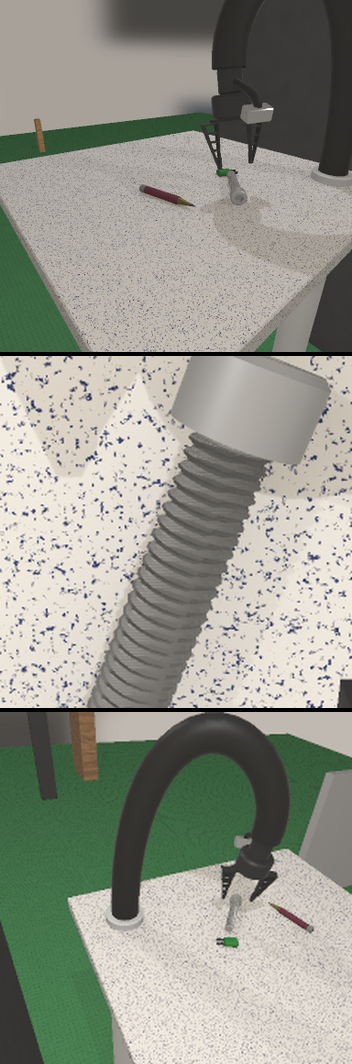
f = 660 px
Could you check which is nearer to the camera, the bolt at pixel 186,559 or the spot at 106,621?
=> the bolt at pixel 186,559
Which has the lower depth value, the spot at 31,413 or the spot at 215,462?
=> the spot at 215,462
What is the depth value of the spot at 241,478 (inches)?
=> 5.6 inches
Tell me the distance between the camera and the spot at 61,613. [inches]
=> 7.1 inches
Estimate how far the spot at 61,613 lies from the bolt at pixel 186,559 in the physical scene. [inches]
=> 1.9 inches
